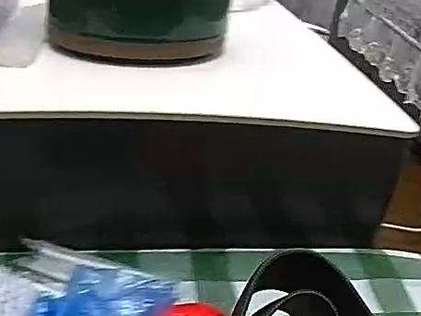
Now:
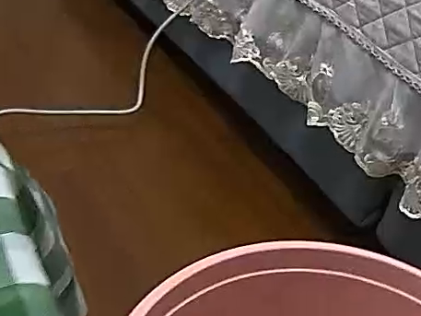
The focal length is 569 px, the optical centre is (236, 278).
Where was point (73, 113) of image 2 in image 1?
hidden
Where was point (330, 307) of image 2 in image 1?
out of view
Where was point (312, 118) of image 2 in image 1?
out of view
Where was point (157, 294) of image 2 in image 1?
out of view
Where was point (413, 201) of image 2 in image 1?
out of view
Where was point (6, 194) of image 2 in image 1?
out of view
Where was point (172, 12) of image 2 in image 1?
out of view
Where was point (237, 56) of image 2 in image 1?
out of view
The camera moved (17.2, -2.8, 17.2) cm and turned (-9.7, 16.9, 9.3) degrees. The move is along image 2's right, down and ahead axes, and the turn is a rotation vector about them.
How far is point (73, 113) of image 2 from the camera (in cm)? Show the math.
In image 1: hidden, so can't triangulate
Depth ≈ 85.9 cm
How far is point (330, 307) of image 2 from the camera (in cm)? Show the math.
In image 1: out of view, so can't triangulate
Depth ≈ 34.3 cm
